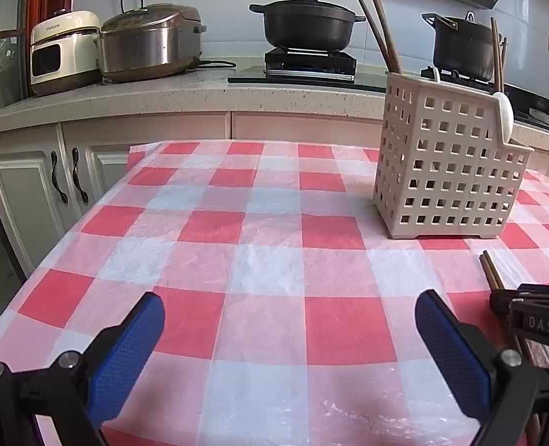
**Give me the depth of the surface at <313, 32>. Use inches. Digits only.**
23.7

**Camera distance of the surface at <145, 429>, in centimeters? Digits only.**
12.4

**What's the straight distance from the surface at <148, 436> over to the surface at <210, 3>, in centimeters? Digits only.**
114.3

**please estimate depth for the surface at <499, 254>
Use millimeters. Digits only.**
251

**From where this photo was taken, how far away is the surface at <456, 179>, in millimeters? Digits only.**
239

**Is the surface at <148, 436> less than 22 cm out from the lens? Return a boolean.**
True

